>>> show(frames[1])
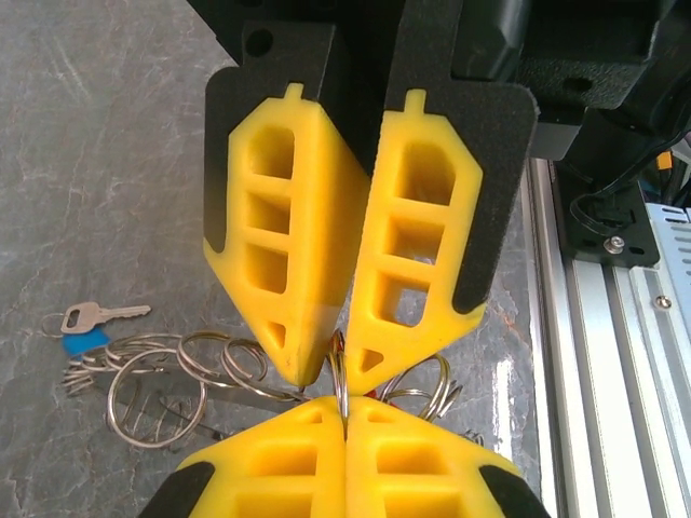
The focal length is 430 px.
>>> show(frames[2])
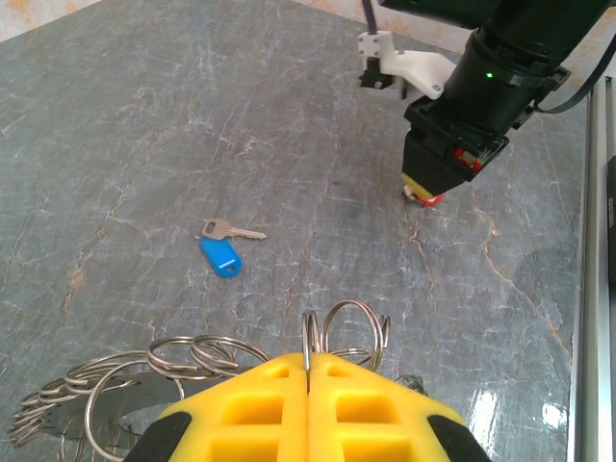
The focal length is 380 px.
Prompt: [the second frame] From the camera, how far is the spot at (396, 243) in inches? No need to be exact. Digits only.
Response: 13

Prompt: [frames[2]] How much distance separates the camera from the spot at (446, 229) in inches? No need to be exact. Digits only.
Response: 14

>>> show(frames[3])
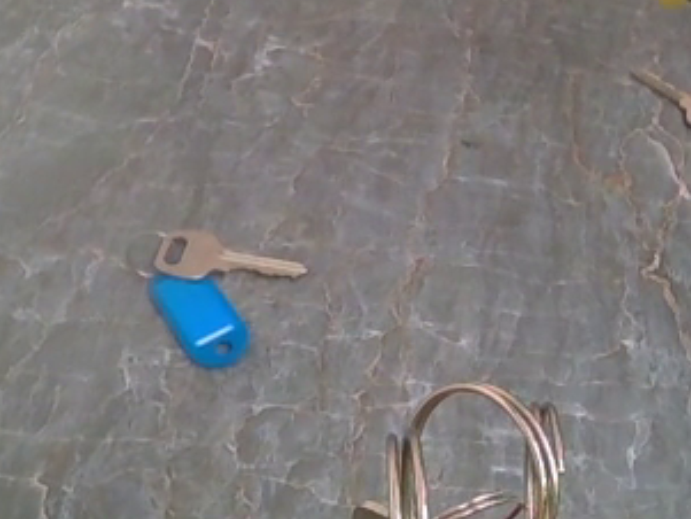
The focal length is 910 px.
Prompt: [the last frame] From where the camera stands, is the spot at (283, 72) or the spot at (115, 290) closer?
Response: spot at (115, 290)

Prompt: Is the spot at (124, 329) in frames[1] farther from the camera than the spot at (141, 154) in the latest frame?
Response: No

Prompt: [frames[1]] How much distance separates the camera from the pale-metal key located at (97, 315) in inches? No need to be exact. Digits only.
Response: 11

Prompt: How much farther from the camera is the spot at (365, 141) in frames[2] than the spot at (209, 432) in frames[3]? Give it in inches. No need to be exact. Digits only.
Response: 5

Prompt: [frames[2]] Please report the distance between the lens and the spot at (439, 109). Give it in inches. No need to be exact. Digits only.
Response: 11

